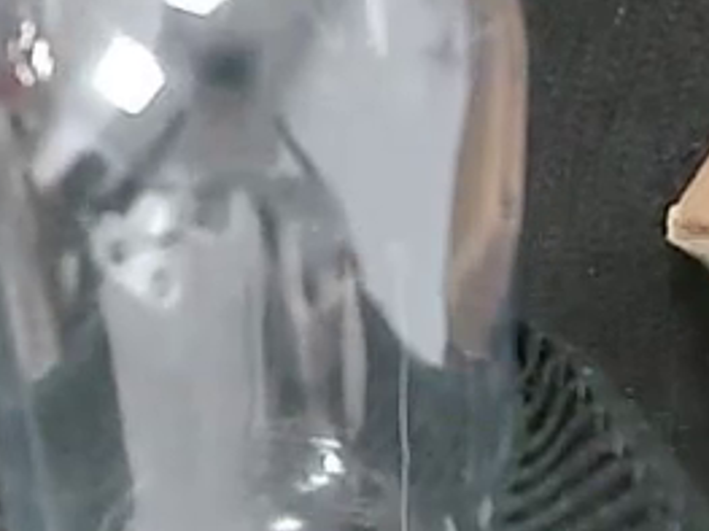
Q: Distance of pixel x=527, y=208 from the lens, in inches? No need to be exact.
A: 6 inches.
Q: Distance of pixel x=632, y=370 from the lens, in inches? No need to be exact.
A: 6 inches.
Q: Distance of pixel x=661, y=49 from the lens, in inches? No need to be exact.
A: 6 inches.
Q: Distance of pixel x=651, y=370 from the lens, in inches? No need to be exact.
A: 6 inches.
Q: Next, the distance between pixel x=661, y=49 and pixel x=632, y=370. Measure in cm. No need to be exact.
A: 4 centimeters.
